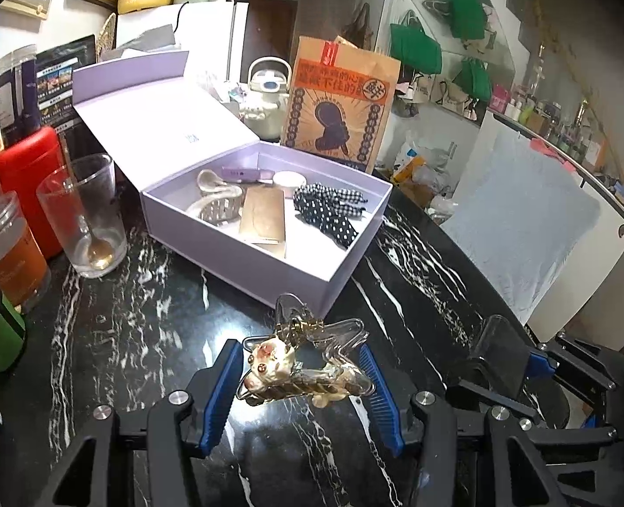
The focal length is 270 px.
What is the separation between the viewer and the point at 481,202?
0.750 metres

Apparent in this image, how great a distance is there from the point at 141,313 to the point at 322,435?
183 millimetres

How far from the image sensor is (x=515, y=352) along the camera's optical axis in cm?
11.1

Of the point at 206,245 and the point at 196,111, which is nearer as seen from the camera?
the point at 206,245

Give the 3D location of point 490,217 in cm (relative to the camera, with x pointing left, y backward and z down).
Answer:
(-57.1, -72.2, -12.8)

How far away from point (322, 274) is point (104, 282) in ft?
0.755

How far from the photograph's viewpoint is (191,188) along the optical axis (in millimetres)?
310

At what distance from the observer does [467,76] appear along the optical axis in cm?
167.5

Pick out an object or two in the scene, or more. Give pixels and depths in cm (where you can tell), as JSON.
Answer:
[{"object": "red canister", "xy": [33, 185]}, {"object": "polka-dot scrunchie", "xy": [329, 211], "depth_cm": 31.6}, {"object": "open lilac gift box", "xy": [256, 264], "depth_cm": 21.1}, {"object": "spoon", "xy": [85, 216], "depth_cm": 17.4}, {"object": "gold box", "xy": [263, 216], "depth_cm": 26.4}, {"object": "cream cat charm", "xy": [300, 365], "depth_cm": 9.8}]

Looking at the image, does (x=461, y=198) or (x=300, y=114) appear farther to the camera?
(x=461, y=198)

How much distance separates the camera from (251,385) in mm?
88

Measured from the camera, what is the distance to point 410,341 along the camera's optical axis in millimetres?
229

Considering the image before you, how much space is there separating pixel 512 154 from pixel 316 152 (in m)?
0.720

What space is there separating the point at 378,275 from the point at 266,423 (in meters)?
0.194

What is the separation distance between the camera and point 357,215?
0.359 meters

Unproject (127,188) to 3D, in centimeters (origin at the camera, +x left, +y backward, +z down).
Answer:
(29.6, -35.5, -11.3)

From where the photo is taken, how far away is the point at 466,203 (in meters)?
0.792

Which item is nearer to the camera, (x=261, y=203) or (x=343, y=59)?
(x=261, y=203)
